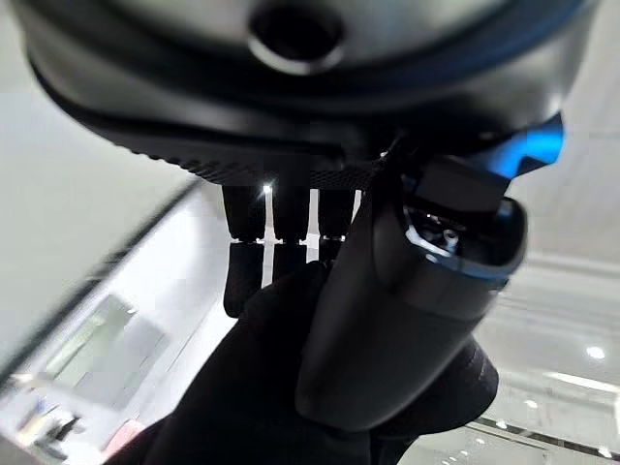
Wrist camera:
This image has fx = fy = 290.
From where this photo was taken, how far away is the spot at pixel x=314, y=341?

Around 3.1 inches.

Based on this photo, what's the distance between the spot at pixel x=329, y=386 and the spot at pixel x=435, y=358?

Around 1.1 inches.

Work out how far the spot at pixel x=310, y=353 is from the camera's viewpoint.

Around 3.2 inches.

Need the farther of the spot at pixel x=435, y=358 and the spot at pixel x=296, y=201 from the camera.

The spot at pixel x=296, y=201.

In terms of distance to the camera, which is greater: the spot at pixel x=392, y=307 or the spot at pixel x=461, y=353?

The spot at pixel x=461, y=353.

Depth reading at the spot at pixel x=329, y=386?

Around 3.1 inches.

